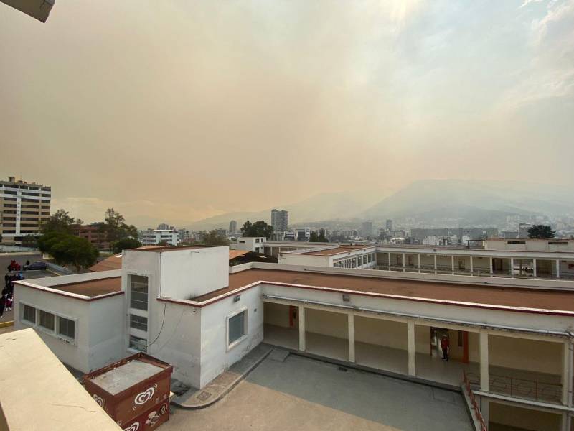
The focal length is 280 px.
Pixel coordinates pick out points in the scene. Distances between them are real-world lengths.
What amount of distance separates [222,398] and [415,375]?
27.7ft

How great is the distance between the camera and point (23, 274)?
3785 centimetres

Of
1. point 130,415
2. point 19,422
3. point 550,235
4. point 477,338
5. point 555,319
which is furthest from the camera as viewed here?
point 550,235

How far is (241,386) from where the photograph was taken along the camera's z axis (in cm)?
1224

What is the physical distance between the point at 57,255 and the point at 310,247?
39.3 metres

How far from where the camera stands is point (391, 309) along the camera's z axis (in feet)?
43.4

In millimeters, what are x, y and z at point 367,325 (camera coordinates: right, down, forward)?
(4555, 6249, 16139)

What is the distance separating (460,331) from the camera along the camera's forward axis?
1446cm

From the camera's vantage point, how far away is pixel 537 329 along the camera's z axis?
1112 centimetres

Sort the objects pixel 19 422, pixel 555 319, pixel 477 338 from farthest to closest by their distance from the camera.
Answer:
pixel 477 338
pixel 555 319
pixel 19 422

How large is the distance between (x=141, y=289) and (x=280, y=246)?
48.3 meters

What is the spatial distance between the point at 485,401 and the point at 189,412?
11.8 meters

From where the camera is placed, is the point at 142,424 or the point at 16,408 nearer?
the point at 16,408

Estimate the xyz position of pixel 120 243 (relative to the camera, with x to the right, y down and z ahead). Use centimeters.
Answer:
(-4207, 707, 7125)

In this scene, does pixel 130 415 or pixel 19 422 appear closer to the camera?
pixel 19 422

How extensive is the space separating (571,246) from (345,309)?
133 feet

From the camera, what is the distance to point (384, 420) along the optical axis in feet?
33.9

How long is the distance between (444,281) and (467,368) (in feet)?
20.8

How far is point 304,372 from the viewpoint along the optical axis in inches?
527

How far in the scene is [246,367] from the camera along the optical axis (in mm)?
13507

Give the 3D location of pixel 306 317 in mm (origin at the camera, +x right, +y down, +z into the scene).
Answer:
(1185, 6400, 17881)

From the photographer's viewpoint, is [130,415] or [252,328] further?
[252,328]

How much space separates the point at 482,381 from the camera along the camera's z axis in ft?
38.0
